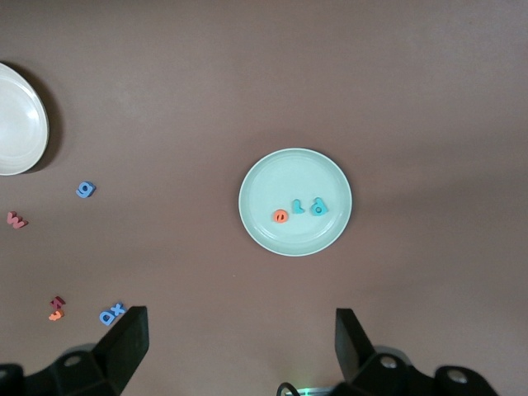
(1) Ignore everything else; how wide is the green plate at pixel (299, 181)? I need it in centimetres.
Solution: Approximately 20 centimetres
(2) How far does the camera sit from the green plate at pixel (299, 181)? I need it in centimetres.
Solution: Approximately 57 centimetres
